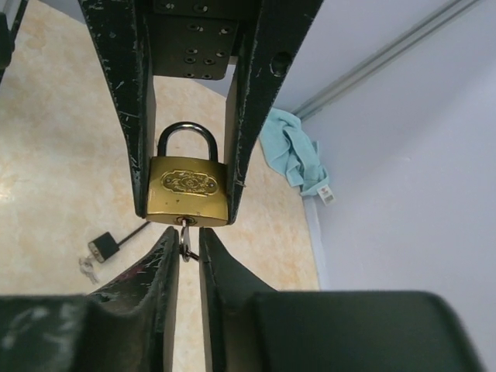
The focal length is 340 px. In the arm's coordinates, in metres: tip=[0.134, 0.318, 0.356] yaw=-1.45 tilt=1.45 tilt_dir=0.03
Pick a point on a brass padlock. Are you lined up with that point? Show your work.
Brass padlock: at (186, 198)
Where the gripper would land if lowered straight down: (8, 330)
Error right in the image ≈ -0.007 m (measured in the arm's xy plane; from this camera angle, the point appears right of the landing spot)
Error up in the image ≈ 0.014 m
Image right, in the arm's axes = (cos(yaw), sin(yaw)) = (cos(-1.45), sin(-1.45)) = (0.121, -0.993)
Image up, in the arm's axes = (-sin(yaw), cos(yaw)) = (0.993, 0.121)
Move = error right * image right + error up * image up = -0.007 * (0.121, -0.993) + 0.014 * (0.993, 0.121) = (0.013, 0.009) m
New position = tip + move = (0.134, 0.318) + (0.013, 0.009) = (0.147, 0.327) m
Length of the move = sqrt(0.013^2 + 0.009^2) = 0.016 m
Lined up (within 0.02 m)? 0.016 < 0.02, so yes
